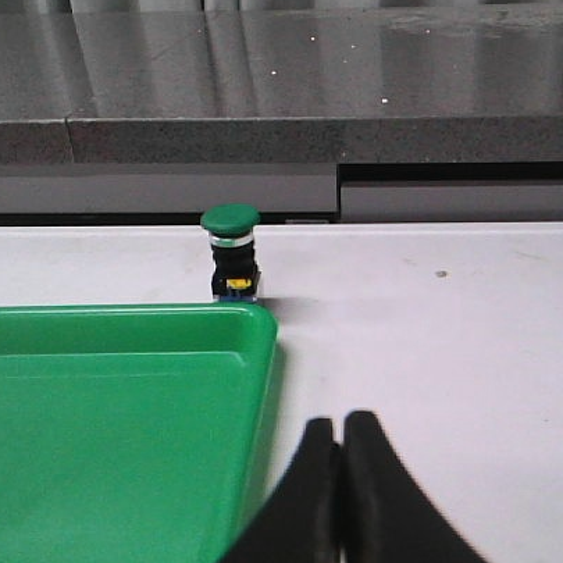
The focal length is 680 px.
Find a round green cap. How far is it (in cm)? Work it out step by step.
Pixel: (234, 218)
Edge pixels: (202, 220), (259, 220)
Size in the image = 259 - 202 = 57 px
True size ≈ 3.6 cm
Distance from the camera = focal length · true size / size in the image = 680 · 3.6 / 57 = 42.9 cm
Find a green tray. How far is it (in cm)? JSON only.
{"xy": [77, 441], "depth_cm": 37.4}
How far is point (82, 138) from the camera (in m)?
0.576
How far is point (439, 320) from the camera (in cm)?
46.7
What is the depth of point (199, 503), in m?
0.332
